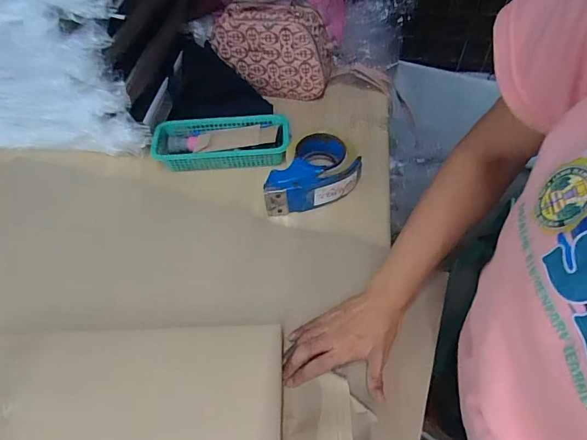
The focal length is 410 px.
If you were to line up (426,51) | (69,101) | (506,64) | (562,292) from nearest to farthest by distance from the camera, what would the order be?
1. (562,292)
2. (506,64)
3. (69,101)
4. (426,51)

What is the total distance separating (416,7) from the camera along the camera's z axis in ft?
3.025

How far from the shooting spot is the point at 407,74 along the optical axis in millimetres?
1015

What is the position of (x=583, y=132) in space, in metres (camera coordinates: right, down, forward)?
(0.155, -0.047, 0.221)

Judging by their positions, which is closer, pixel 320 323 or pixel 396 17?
pixel 320 323

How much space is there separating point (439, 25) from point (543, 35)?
0.773 metres

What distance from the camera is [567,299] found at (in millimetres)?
211

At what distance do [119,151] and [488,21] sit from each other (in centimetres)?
87.5

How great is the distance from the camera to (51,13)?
53.8 centimetres

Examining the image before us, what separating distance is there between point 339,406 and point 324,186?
307 mm

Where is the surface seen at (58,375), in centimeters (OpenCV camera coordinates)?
(-27.0, 17.9, 47.5)

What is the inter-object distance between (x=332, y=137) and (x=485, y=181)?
31.6 cm

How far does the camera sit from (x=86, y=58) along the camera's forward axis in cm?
57.3

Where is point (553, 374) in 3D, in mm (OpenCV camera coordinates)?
(137, 81, 218)

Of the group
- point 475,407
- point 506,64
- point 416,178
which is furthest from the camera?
point 416,178

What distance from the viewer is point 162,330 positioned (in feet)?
1.695

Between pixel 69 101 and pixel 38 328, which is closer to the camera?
pixel 38 328

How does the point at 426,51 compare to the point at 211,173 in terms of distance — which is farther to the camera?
the point at 426,51

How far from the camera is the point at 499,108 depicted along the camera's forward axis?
0.380 meters

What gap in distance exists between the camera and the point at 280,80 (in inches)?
31.15

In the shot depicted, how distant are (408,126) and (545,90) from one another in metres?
0.614

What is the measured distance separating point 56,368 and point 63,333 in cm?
5.0

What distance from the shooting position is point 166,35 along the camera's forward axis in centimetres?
81.0
